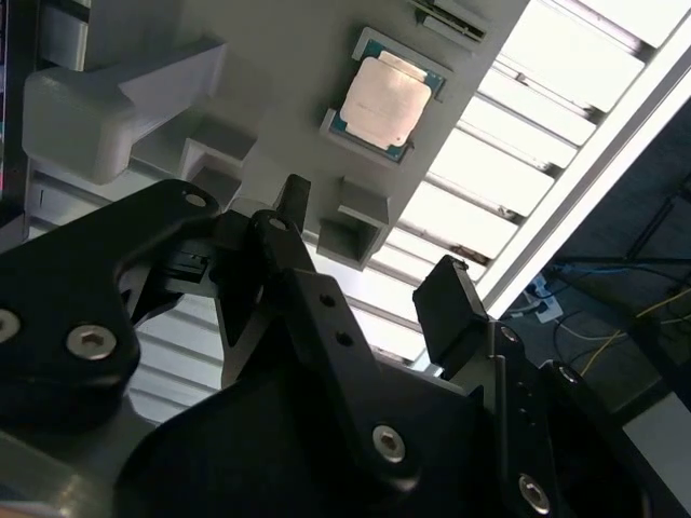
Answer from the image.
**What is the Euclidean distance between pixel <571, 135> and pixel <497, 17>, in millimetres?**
That's roughly 90mm.

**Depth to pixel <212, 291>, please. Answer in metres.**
Pixel <212, 291> sits about 0.106m away.

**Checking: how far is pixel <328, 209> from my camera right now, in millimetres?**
297mm.

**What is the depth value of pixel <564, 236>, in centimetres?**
Approximately 30.6cm.

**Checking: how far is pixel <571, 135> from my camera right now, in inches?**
Pixel <571, 135> sits about 10.6in away.

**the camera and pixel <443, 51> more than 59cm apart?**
No.

